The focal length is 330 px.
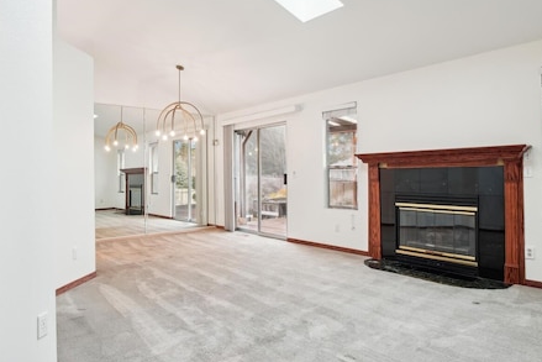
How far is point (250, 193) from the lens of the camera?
282 inches

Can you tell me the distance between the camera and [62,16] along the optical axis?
3.74 meters

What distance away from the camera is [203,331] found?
2.50m

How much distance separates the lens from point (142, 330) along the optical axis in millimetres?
2482

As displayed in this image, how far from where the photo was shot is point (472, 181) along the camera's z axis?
4.19 m

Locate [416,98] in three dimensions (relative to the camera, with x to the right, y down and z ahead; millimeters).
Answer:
(1897, -1103, 4623)

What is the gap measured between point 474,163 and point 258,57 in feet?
10.1

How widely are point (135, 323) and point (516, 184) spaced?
4099mm

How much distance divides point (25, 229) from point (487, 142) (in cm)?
458

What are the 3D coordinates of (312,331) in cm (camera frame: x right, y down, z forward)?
(30, 115, 259)

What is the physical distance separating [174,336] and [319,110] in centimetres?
423

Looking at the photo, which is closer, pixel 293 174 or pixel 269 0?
pixel 269 0

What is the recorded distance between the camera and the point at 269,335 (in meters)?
2.49

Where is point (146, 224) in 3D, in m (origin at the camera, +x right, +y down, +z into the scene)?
(-2.67, 0.91, 6.76)

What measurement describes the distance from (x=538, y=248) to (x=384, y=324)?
219cm

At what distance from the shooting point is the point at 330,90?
548 cm

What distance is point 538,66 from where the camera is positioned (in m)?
3.80

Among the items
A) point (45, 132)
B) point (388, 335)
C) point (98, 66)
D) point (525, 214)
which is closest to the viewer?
point (45, 132)

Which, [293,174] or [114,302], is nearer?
[114,302]

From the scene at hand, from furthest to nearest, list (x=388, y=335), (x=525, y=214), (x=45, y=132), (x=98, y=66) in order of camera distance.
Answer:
(x=98, y=66) > (x=525, y=214) > (x=388, y=335) > (x=45, y=132)

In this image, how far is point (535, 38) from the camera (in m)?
3.78

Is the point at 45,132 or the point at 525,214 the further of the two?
the point at 525,214

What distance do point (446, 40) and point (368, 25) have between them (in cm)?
89
